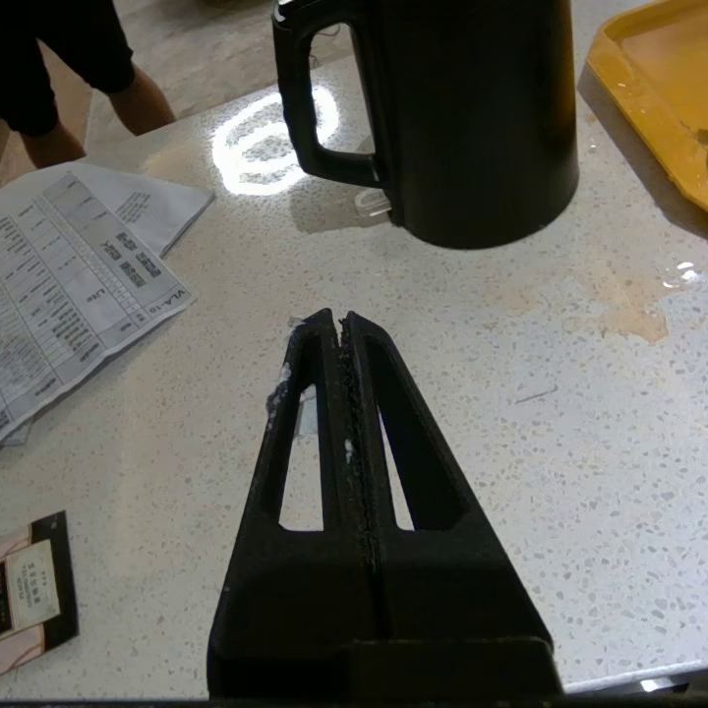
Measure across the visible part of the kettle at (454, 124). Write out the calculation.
Actual span ≈ 18.5 cm
Edge pixels: (287, 124), (574, 124)
Span in pixels = 574 - 287 = 287 px
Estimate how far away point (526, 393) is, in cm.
37.9
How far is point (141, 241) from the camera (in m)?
0.577
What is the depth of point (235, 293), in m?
0.507
